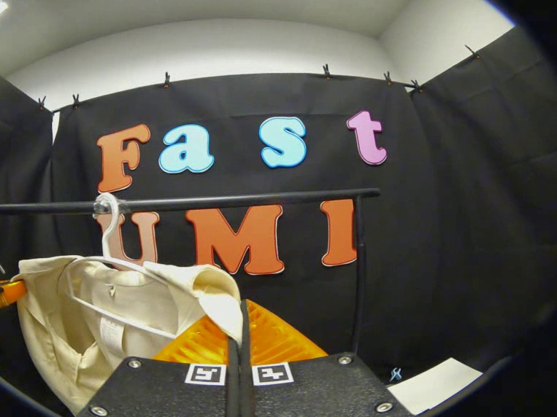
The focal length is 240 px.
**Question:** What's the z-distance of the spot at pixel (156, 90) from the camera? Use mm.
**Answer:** 956mm

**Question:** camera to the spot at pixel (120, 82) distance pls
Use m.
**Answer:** 0.916m

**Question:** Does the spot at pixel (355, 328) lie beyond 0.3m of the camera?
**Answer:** yes

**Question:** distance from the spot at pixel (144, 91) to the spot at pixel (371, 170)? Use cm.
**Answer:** 126.2cm

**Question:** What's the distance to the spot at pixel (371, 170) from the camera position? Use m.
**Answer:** 1.037m

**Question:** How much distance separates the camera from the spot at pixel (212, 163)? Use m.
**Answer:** 0.959m

